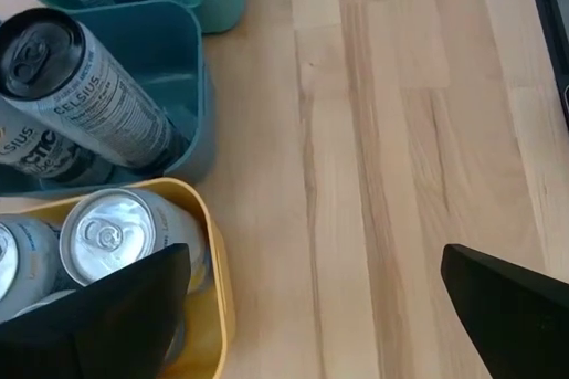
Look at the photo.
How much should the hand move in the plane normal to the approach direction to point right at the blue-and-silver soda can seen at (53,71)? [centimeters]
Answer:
To center the blue-and-silver soda can seen at (53,71) on the tool axis, the gripper moves 13.3 centimeters left and 5.4 centimeters up.
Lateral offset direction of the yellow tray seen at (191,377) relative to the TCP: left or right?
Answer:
Easy: left.
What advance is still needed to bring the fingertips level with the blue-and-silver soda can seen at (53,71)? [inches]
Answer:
Close to 3.8 inches.
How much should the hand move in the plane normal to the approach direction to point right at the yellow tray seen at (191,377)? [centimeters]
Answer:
The in-plane displacement from the gripper axis to the yellow tray seen at (191,377) amounts to 8.7 centimeters left and 16.6 centimeters down.
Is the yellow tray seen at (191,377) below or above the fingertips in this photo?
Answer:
In the photo, the yellow tray seen at (191,377) is below the fingertips.
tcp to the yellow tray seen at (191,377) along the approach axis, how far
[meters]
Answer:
Looks like 0.112 meters.
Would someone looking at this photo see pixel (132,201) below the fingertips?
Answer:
No.
